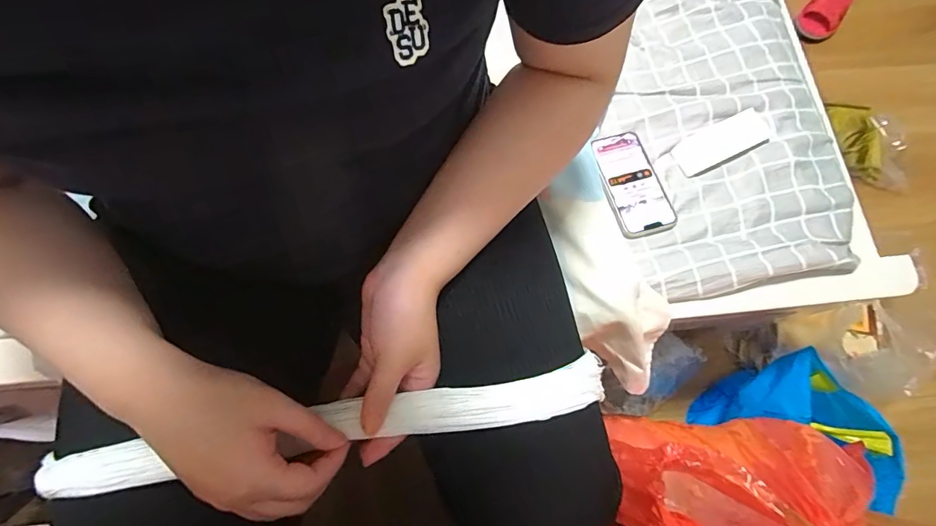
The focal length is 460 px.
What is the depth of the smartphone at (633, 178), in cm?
60.6
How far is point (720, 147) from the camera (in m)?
0.60
